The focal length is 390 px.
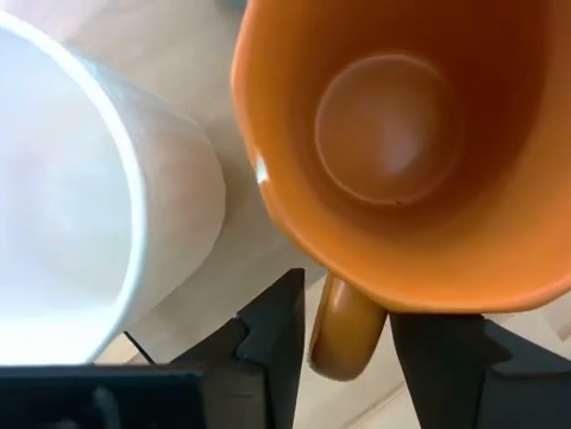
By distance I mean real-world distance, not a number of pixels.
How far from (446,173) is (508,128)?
0.026 meters

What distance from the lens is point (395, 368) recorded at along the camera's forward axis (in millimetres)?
322

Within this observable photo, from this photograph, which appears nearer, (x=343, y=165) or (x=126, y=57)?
(x=343, y=165)

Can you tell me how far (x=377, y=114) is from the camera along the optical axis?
5.21 inches

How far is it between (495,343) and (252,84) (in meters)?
0.064

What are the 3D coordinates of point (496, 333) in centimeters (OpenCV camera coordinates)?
(3.8, 2.1, 6.6)

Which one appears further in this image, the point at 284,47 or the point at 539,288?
the point at 284,47

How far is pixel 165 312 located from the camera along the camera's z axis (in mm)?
179

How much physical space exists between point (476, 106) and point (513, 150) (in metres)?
0.023

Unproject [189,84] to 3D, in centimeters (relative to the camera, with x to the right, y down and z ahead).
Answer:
(-4.1, -5.6, 16.8)

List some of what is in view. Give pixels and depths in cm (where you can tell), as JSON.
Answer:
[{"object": "orange mug", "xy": [451, 142], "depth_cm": 13.0}, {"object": "white mug", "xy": [25, 204]}]

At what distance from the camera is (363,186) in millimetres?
135

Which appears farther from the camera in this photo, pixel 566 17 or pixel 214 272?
pixel 214 272

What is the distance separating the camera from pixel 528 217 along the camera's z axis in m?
0.087

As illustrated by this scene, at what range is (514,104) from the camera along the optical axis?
0.352 feet

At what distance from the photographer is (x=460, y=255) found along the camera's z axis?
0.285 feet

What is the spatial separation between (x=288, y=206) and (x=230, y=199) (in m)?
0.098

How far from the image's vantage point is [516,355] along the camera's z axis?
0.058 m
